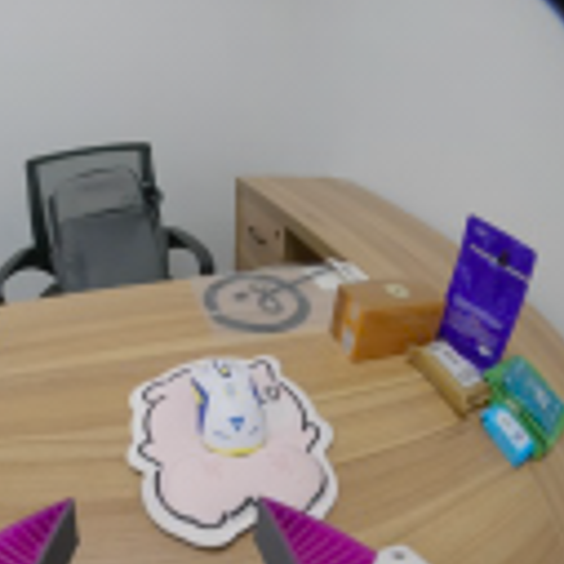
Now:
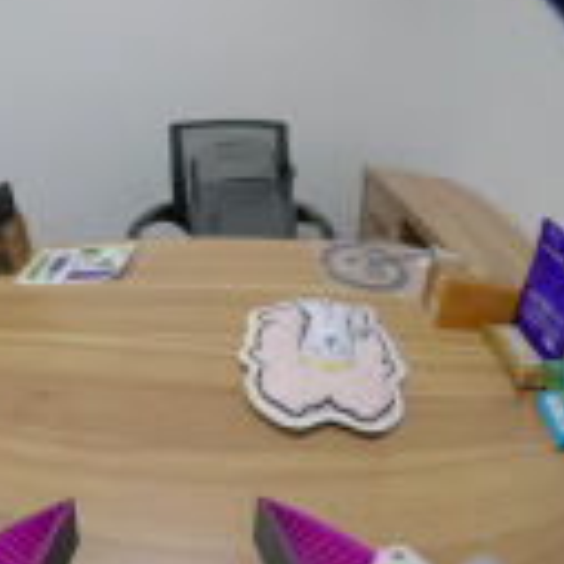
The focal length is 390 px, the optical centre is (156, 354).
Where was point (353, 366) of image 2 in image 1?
[268, 443]
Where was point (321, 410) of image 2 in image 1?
[242, 515]
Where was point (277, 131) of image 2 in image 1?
[140, 152]
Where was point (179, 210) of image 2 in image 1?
[42, 254]
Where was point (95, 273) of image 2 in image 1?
out of view
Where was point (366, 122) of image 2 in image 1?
[235, 130]
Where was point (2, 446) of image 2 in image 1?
out of view
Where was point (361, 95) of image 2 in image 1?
[229, 103]
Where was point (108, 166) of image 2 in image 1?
out of view
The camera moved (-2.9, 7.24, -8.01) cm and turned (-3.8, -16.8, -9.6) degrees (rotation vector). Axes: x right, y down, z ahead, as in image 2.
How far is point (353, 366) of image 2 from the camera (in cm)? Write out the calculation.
Same point in image 1: (268, 443)
Lens distortion: too large to triangulate
Depth: about 38.9 cm
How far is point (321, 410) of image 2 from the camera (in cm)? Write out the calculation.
Same point in image 1: (242, 515)
Lens distortion: too large to triangulate
Depth: about 34.7 cm
